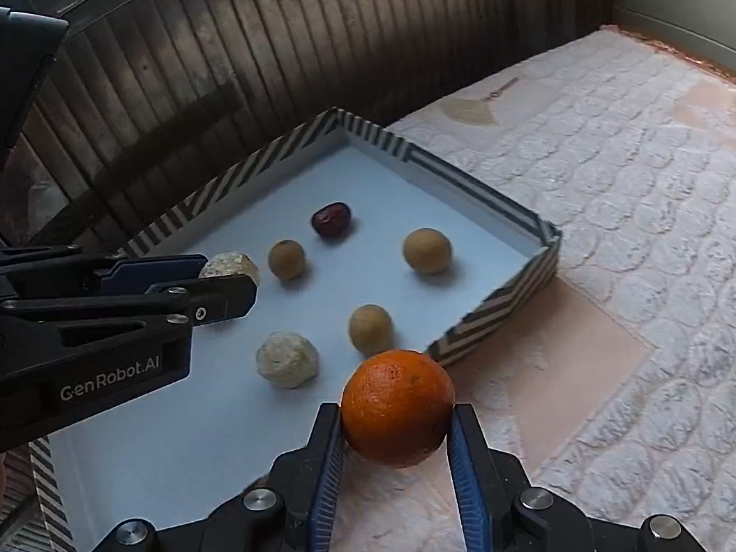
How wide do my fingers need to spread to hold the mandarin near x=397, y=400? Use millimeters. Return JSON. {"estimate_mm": 30}
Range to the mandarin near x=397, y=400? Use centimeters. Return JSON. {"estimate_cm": 10.9}
